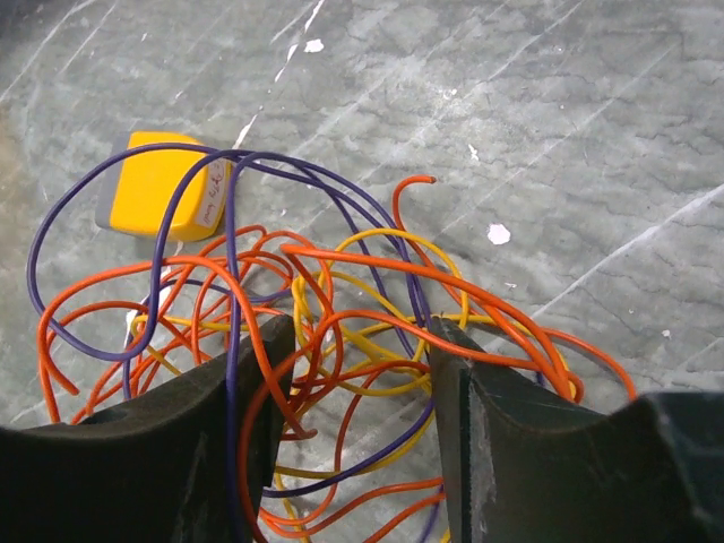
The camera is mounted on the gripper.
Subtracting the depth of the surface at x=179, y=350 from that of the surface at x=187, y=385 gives -10.9 cm.
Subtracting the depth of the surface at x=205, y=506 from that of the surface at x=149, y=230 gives 12.1 cm.
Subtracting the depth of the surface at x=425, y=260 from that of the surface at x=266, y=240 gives 2.7 cm.
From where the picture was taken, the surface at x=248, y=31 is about 22.0 cm away.
